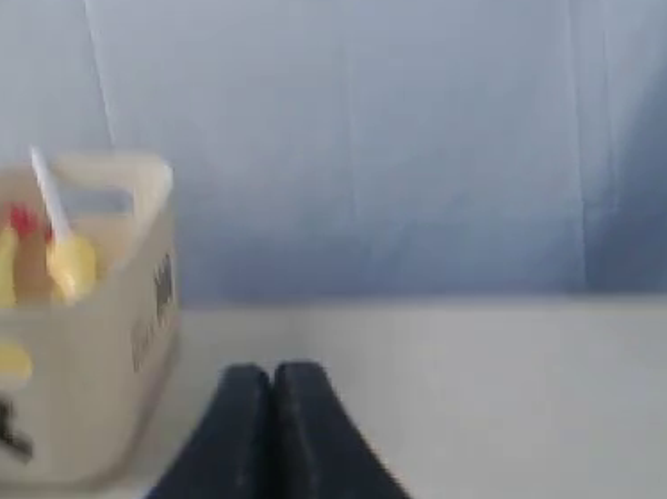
How far is the spot at 459,177 from me, looking through this camera? It's about 35.4 in away.
Is the camera more than 80 in away from the spot at 444,164? no
The spot at 562,209 is how far from the spot at 131,343? 18.9 in
For this photo, is the spot at 131,343 or the spot at 562,209 closer to the camera? Looks like the spot at 131,343.
How far does the spot at 623,82 lie from the point of view of this shot? It's roughly 33.2 in from the lens.
I need the actual distance from the spot at 459,177 to the spot at 444,164, not the on-screen one. Close to 0.8 in.
From where this photo was taken, how far away is the spot at 505,211? Maybe 35.9 in.
